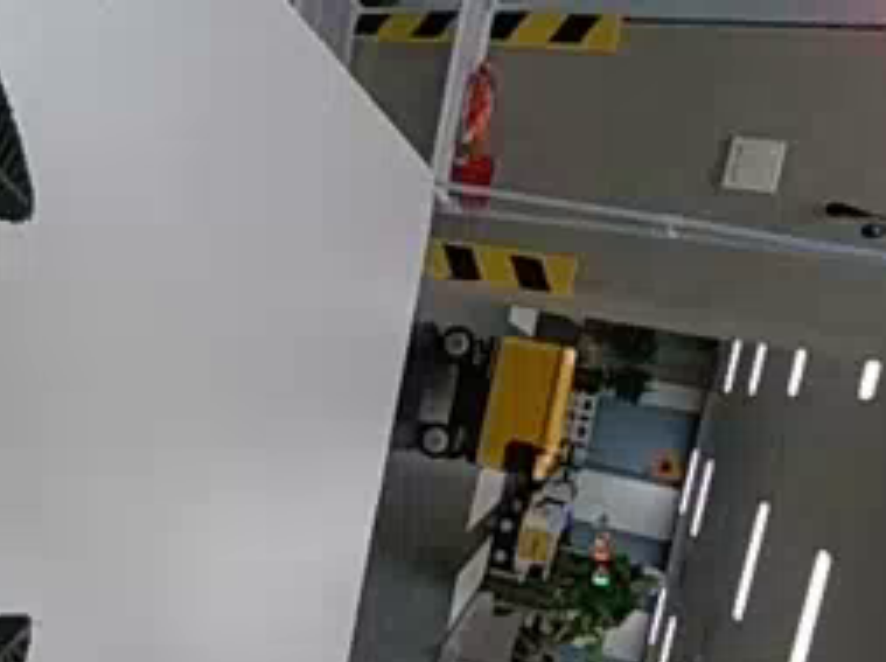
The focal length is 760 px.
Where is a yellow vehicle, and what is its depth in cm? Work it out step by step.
Position in the image: (502, 429)
Edges: (486, 465), (513, 338)
Span in the image = sqrt((513 - 486)^2 + (465 - 338)^2) = 130 px
Actual span: about 69.8 cm
Distance = focal length * actual span / span in the image = 760 * 69.8 / 130 = 408.1 cm
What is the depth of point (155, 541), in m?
0.306
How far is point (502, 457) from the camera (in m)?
4.072
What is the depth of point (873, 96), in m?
1.748
